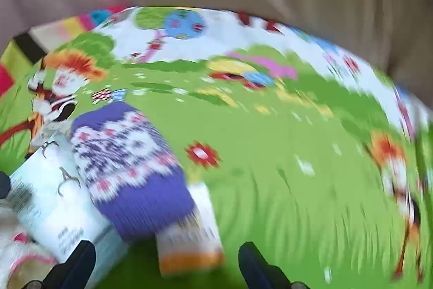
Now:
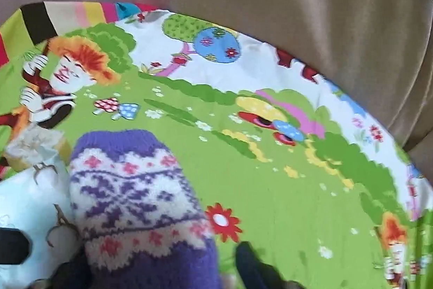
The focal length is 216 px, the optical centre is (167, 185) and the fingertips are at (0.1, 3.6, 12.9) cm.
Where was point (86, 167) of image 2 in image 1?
[80, 140]
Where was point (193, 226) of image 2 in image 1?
[160, 159]
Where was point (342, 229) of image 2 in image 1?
[323, 149]
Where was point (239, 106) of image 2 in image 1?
[210, 69]
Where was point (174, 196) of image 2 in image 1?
[144, 142]
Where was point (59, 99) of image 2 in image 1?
[63, 101]
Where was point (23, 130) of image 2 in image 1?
[40, 128]
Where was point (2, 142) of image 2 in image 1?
[25, 142]
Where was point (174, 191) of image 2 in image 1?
[144, 139]
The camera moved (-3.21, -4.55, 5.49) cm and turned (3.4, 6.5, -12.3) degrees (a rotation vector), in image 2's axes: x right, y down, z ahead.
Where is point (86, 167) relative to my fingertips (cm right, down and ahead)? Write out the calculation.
In image 1: (80, 140)
Lens distortion: too large to triangulate
Depth by eye ≈ 11.7 cm
Right of the camera ≈ -4.6 cm
Down from the camera ≈ -1.0 cm
From the fingertips = (right, down, depth) - fingertips = (-4.6, -1.0, 11.7) - (0.1, 3.6, 12.9) = (-4.7, -4.6, -1.2) cm
Between the fingers? no
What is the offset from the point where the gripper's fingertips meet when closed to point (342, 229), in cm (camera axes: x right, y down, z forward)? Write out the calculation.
In image 1: (323, 149)
Lens distortion: too large to triangulate
Depth by eye ≈ 19.6 cm
Right of the camera ≈ 21.4 cm
Down from the camera ≈ 5.4 cm
From the fingertips = (right, down, depth) - fingertips = (21.4, 5.4, 19.6) - (0.1, 3.6, 12.9) = (21.3, 1.8, 6.7) cm
Between the fingers? no
